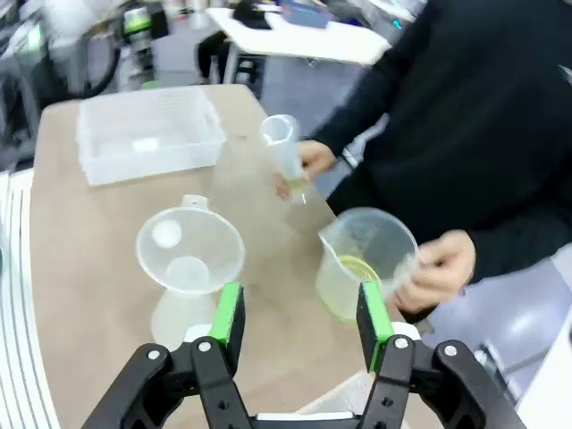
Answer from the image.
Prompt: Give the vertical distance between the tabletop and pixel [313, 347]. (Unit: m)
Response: 0.000 m

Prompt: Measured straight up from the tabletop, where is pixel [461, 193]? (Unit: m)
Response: 0.228 m

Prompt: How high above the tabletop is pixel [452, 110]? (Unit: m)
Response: 0.321 m

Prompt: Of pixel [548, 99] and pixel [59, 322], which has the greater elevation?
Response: pixel [548, 99]

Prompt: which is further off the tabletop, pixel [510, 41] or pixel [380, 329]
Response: pixel [510, 41]

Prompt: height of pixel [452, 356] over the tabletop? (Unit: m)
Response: 0.388 m

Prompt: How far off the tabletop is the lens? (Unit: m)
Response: 0.466 m

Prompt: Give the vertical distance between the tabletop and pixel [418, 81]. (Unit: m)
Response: 0.318 m

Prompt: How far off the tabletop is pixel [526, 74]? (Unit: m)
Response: 0.442 m

